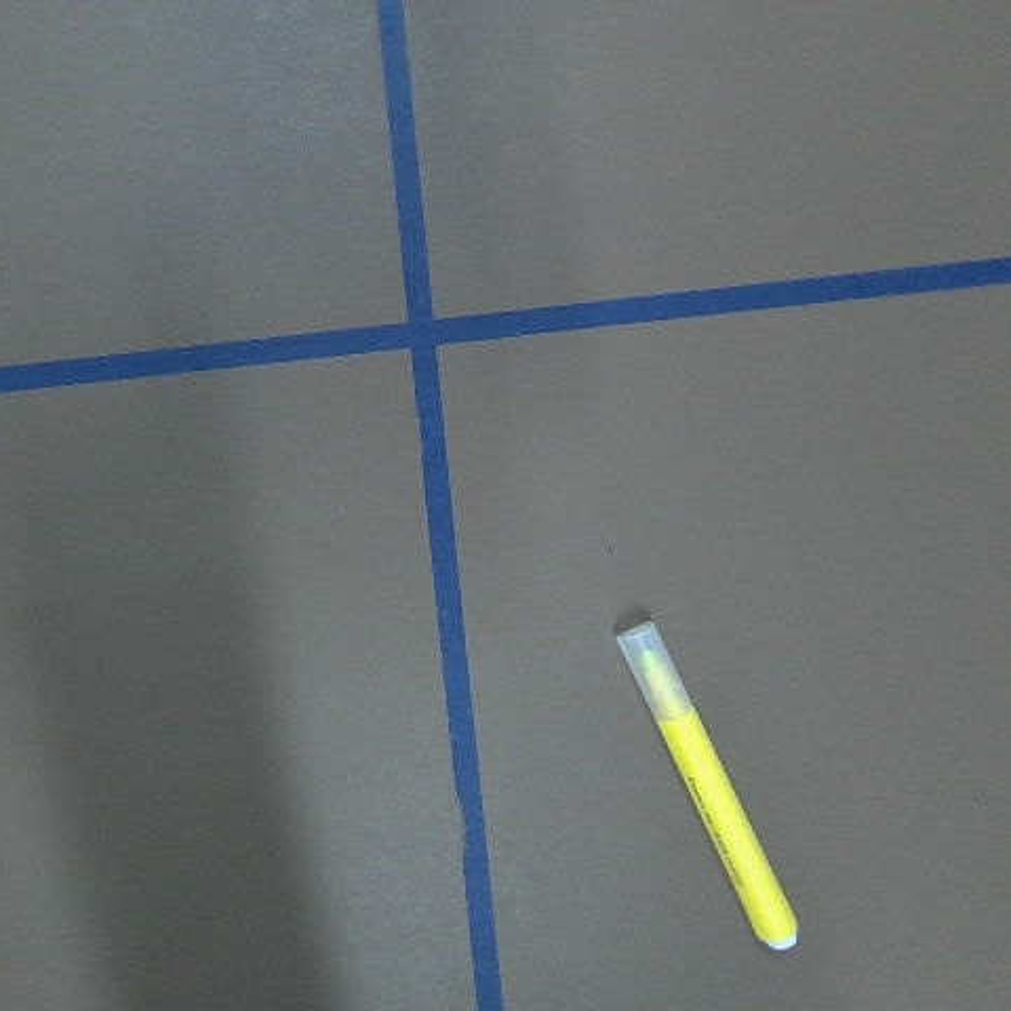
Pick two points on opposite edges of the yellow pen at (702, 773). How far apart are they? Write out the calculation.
Physical span ≈ 13.4 cm
Endpoints: (634, 629), (786, 948)
Apparent span = √((786 − 634)² + (948 − 629)²) = 353 px
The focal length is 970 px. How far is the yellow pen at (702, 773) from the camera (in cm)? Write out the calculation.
Distance = focal length × physical span ÷ apparent span = 970 × 13.4 ÷ 353 = 36.8 cm
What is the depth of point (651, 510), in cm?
38.0
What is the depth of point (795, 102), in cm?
37.8
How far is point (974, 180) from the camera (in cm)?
37.7
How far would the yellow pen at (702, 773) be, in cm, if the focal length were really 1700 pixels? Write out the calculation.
Distance = focal length × physical span ÷ apparent span = 1700 × 13.4 ÷ 353 = 64.5 cm
